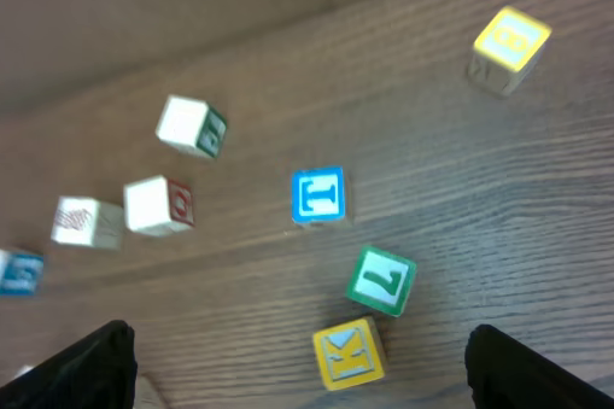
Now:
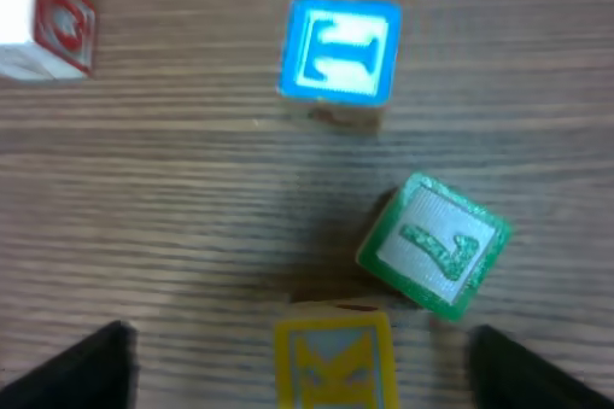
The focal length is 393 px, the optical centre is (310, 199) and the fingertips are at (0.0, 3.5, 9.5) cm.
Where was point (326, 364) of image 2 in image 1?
[341, 350]
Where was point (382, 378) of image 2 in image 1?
[369, 350]
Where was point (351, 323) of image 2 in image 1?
[349, 327]
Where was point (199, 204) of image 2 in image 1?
[264, 284]
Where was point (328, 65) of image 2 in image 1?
[313, 202]
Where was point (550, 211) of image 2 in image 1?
[455, 247]
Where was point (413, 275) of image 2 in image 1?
[374, 296]
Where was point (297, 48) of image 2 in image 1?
[298, 197]
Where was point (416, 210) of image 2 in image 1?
[370, 264]
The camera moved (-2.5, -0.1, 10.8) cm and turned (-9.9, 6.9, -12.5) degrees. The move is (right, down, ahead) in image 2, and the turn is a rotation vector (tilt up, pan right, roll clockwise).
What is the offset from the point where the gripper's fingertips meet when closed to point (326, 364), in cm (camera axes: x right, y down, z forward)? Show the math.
Match in image 1: (341, 350)
Lens distortion: small
Corrected for the turn = (341, 350) rotated by (9.9, -6.9, 12.5) degrees = (269, 275)
Shift in y = 275 - 364 = -89 px
Pixels from centre = 275 - 199 = 76 px
Depth = (focal length * move down - pixels from centre * move ahead) / shift = (393 * (-0.1) - 76 * 10.8) / (-89) = (-39.3 - 820.8) / (-89) = -860.1 / (-89) = 9.7 cm
Right of the camera = (x - centre x) * depth / focal length = (326 - 310) * 9.7 / 393 = 0.4 cm
Down from the camera = (y - centre y) * depth / focal length = (364 - 199) * 9.7 / 393 = 4.1 cm
From the fingertips = (right, down, depth) - fingertips = (0.4, 4.1, 9.7) - (0.0, 3.5, 9.5) = (0.4, 0.6, 0.2) cm
Between the fingers? yes
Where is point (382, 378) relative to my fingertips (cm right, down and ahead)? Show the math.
Match in image 1: (369, 350)
Lens distortion: small
Corrected for the turn = (369, 350) rotated by (9.9, -6.9, 12.5) degrees = (295, 280)
Shift in y = 280 - 378 = -98 px
Pixels from centre = 280 - 199 = 81 px
Depth = (focal length * move down - pixels from centre * move ahead) / shift = (393 * (-0.1) - 81 * 10.8) / (-98) = (-39.3 - 874.8) / (-98) = -914.1 / (-98) = 9.3 cm
Right of the camera = (x - centre x) * depth / focal length = (382 - 310) * 9.3 / 393 = 1.7 cm
Down from the camera = (y - centre y) * depth / focal length = (378 - 199) * 9.3 / 393 = 4.2 cm
From the fingertips = (right, down, depth) - fingertips = (1.7, 4.2, 9.3) - (0.0, 3.5, 9.5) = (1.7, 0.7, -0.2) cm
Between the fingers? yes
